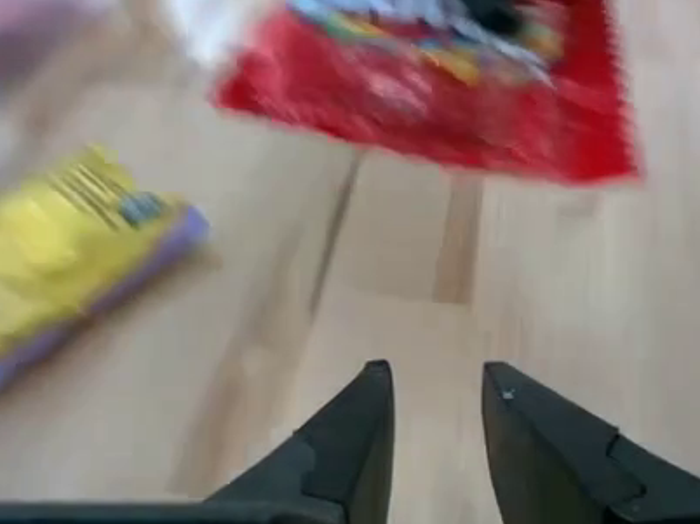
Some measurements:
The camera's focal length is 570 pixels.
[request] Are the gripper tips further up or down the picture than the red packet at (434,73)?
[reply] down
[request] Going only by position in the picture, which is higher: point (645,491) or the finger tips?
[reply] the finger tips
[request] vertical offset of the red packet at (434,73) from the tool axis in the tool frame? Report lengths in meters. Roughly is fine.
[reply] 0.06 m up
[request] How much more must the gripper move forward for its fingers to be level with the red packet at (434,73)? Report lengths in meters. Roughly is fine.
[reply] approximately 0.02 m
